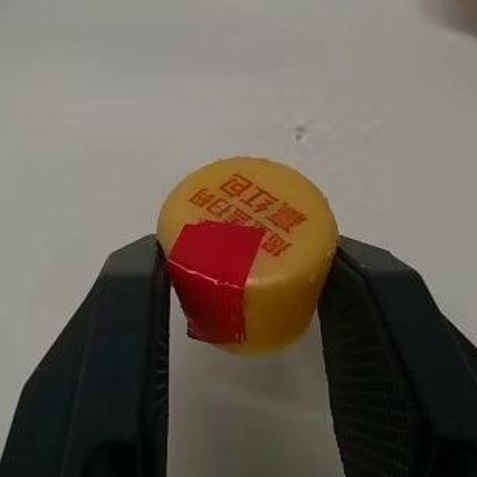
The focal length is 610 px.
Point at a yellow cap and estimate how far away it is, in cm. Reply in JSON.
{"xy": [248, 243], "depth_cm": 8.5}
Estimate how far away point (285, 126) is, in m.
0.164
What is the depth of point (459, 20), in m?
0.194
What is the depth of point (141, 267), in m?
0.083
